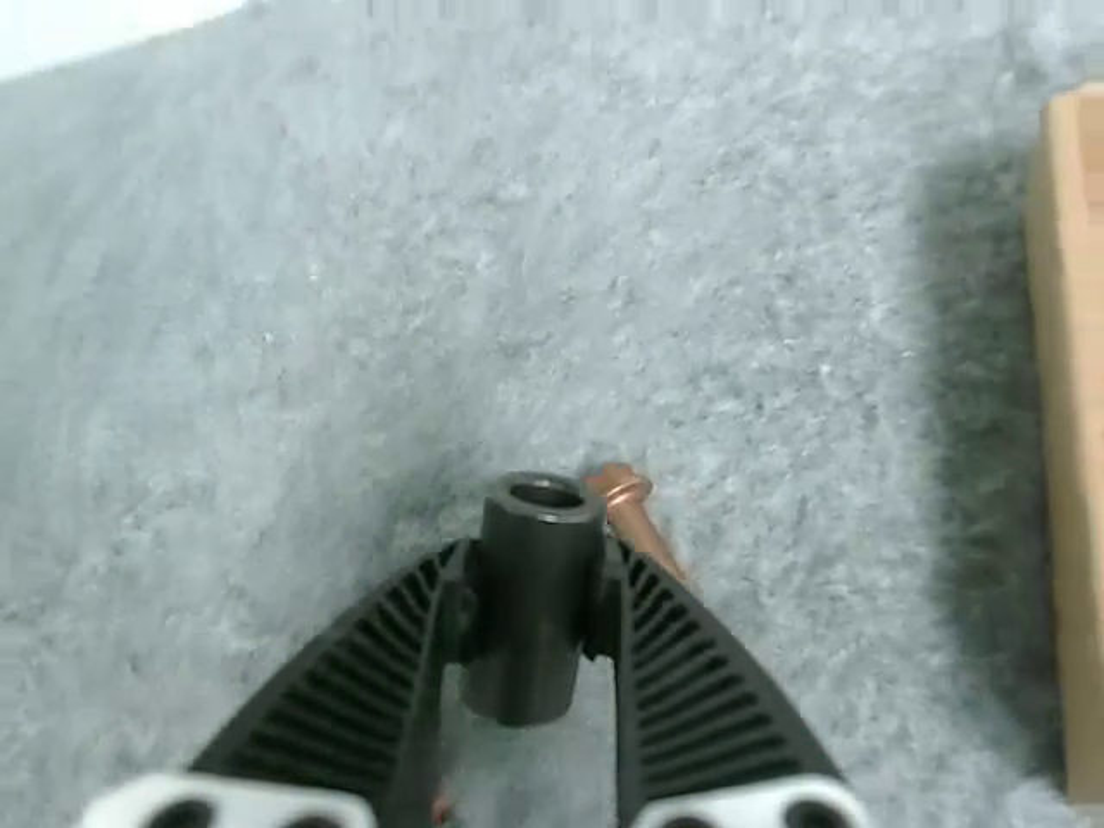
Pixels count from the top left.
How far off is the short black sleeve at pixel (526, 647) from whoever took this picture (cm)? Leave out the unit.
11.1
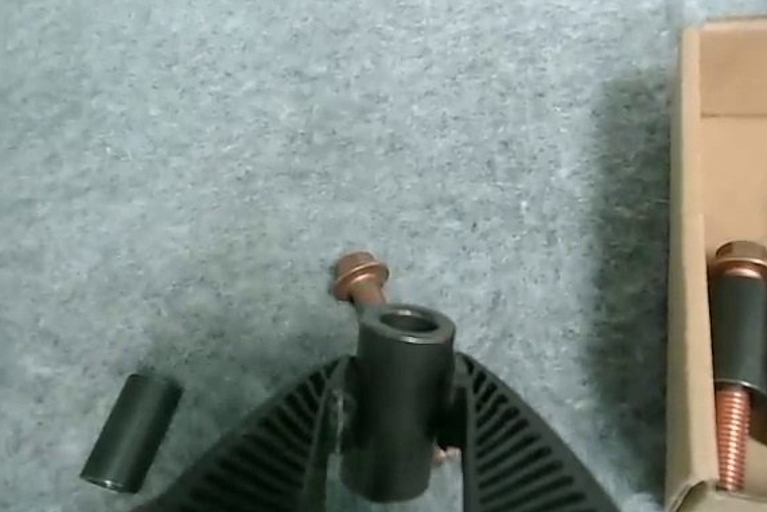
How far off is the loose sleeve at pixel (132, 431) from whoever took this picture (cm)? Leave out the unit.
18.7
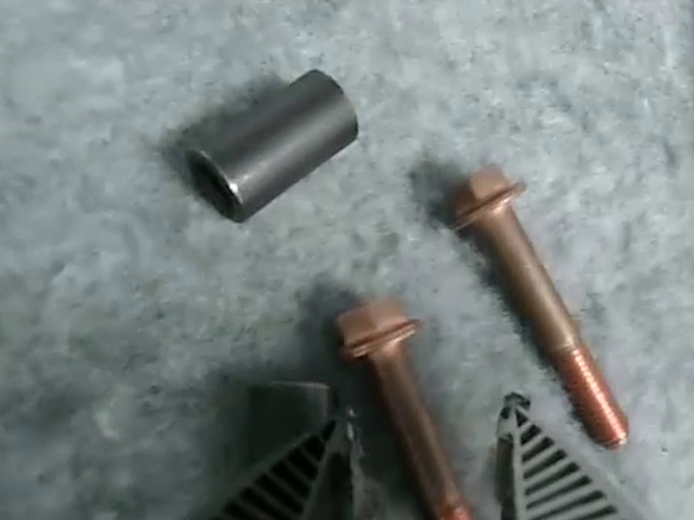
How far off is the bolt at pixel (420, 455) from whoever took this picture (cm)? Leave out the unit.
14.2
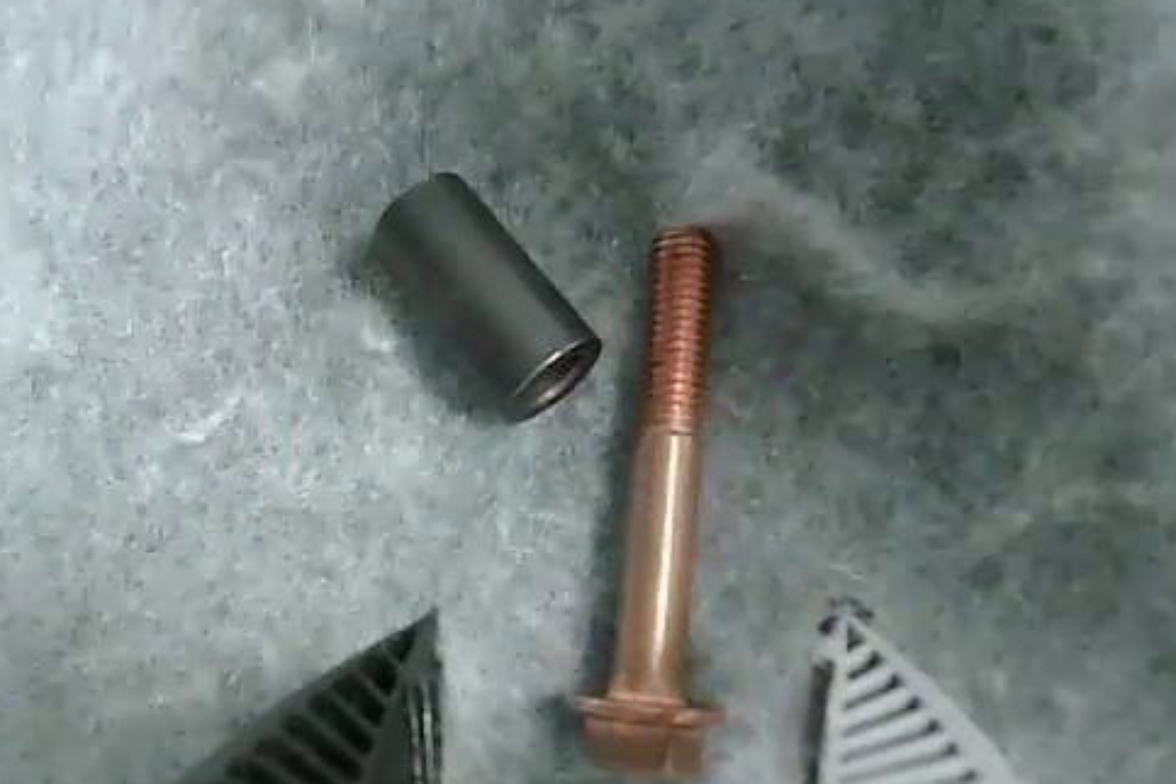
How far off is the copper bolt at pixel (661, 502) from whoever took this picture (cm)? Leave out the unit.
14.8
